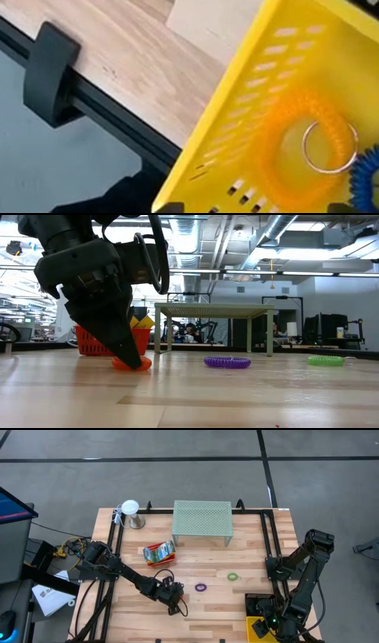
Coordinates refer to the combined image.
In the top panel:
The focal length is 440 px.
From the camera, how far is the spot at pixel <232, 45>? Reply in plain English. Approximately 20.7 cm.
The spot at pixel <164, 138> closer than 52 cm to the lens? yes
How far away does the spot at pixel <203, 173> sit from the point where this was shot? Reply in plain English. That's 18.4 cm.
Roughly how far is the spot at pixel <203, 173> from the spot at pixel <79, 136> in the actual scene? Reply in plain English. Just about 137.3 cm.
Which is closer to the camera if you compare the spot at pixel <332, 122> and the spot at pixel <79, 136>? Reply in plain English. Should be the spot at pixel <332, 122>.
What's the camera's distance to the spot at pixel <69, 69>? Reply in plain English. The spot at pixel <69, 69> sits about 25.6 cm away.
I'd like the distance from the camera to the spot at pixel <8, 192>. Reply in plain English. It's 178.6 cm away.
